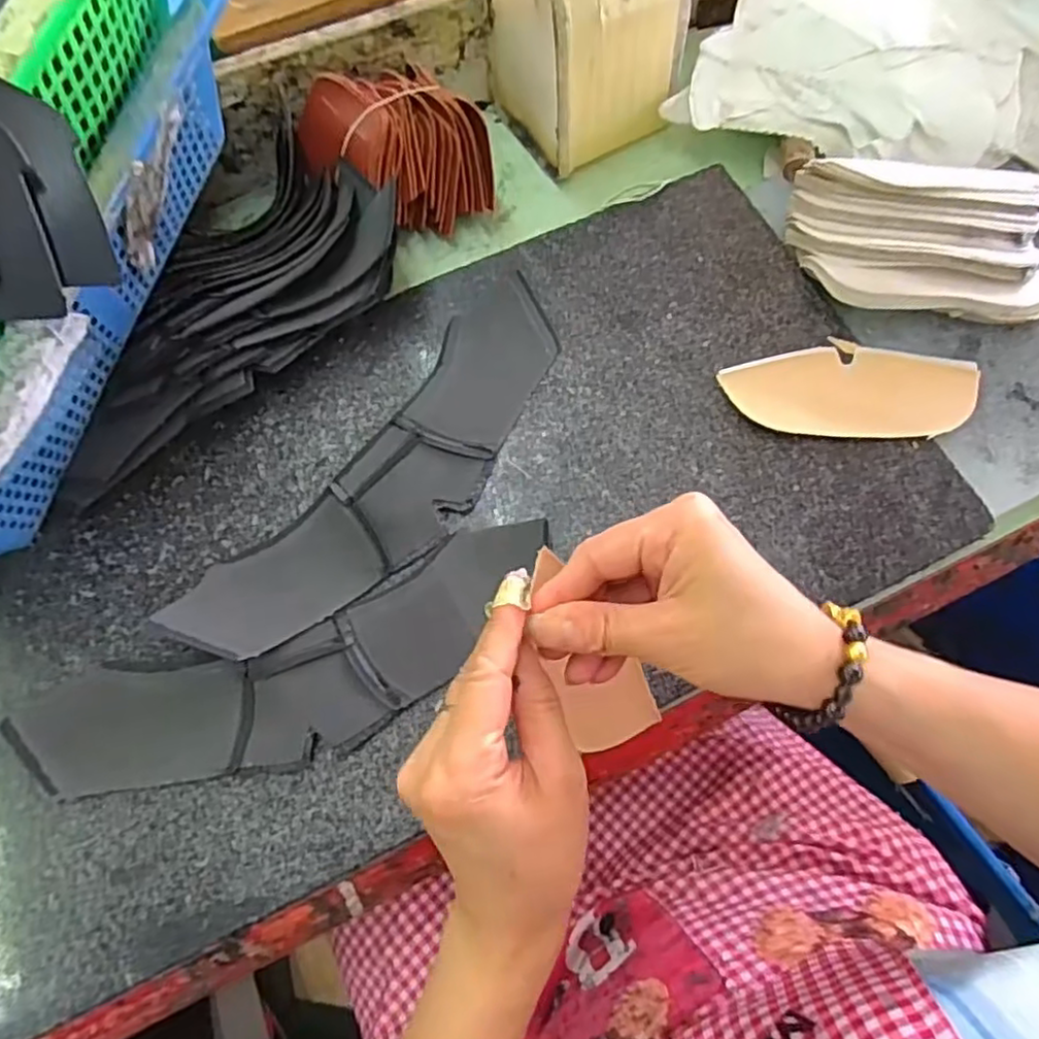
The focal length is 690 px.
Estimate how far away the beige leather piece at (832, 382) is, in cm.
45.6
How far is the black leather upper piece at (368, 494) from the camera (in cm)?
43.1
